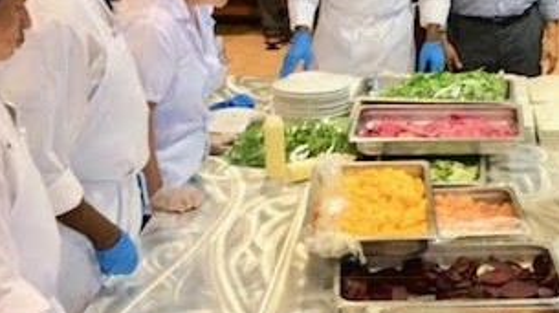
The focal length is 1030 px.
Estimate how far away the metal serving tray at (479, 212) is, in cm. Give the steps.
Endpoints: (433, 213), (522, 210)
True span ~ 19.5 cm
Span in the image = sqrt((522 - 433)**2 + (213 - 210)**2) = 89 px
Distance from the camera = focal length * true span / span in the image = 1030 * 19.5 / 89 = 225.7 cm
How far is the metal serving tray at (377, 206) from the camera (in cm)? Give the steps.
Endpoints: (308, 206), (432, 206)
True span ~ 26.8 cm
Span in the image = 432 - 308 = 124 px
Distance from the camera = focal length * true span / span in the image = 1030 * 26.8 / 124 = 222.6 cm
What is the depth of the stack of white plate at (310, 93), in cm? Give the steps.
Endpoints: (270, 94), (359, 86)
True span ~ 26.0 cm
Span in the image = sqrt((359 - 270)**2 + (94 - 86)**2) = 89 px
Distance from the camera = focal length * true span / span in the image = 1030 * 26.0 / 89 = 300.9 cm
